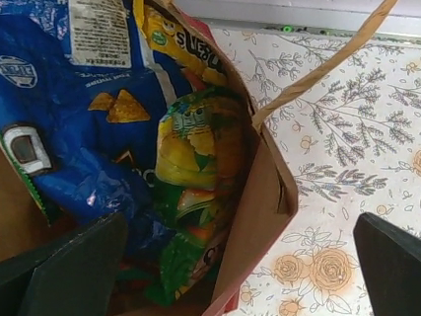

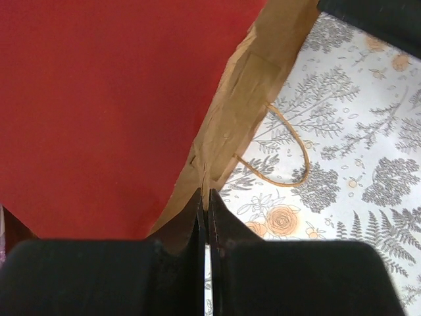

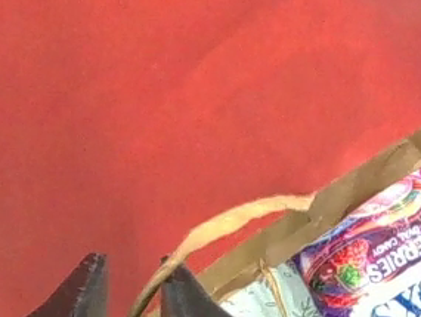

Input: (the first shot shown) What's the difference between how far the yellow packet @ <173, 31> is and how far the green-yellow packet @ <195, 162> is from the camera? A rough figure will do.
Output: 3 inches.
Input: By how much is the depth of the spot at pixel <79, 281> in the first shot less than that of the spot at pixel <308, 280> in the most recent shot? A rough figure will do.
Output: 10 inches.
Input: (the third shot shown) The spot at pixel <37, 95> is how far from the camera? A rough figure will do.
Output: 9 inches.
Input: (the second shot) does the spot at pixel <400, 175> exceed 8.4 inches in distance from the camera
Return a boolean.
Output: True
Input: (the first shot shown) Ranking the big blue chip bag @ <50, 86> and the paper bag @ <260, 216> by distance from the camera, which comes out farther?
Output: The big blue chip bag.
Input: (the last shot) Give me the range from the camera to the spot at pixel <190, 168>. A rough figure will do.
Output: 9 inches.
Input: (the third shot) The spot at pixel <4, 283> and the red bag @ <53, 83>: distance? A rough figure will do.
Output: 3 inches.
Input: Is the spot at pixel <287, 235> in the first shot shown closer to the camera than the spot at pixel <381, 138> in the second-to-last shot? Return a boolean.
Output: False
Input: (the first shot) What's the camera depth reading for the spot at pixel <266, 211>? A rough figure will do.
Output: 7 inches.
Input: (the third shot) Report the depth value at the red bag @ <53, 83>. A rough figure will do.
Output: 9 inches.
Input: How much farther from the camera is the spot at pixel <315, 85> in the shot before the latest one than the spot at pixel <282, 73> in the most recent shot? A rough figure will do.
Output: 3 inches.
